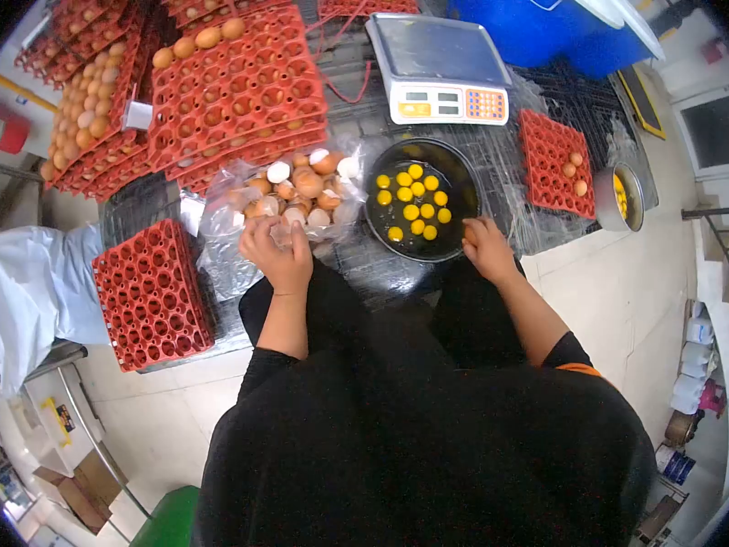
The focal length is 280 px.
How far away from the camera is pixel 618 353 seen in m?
0.97

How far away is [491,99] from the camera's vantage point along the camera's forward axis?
56.9 cm

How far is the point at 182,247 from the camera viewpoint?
20.63 inches

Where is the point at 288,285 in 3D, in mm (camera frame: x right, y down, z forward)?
(-99, 16, 359)

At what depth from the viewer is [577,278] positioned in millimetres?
848

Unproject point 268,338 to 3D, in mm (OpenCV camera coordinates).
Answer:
(-127, 85, 349)

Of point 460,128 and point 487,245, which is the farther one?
point 460,128

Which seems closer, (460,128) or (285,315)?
(285,315)

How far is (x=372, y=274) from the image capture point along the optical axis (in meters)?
0.62

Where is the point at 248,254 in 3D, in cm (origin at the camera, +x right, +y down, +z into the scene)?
(-15.2, -2.6, 34.7)

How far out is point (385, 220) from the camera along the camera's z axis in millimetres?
604

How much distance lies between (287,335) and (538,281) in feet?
2.77

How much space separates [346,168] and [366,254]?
204 mm

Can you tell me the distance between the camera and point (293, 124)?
38.0cm

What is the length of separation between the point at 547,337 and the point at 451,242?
332 millimetres

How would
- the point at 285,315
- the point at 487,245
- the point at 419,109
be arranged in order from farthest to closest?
the point at 419,109
the point at 487,245
the point at 285,315

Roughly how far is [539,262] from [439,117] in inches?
22.15

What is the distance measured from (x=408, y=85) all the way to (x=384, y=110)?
0.338 ft

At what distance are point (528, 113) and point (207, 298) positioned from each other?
99.0 cm

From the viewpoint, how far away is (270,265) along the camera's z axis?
0.35 meters

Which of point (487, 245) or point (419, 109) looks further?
point (419, 109)

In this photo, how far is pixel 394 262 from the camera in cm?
62.7

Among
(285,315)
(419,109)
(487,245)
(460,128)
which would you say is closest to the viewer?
(285,315)
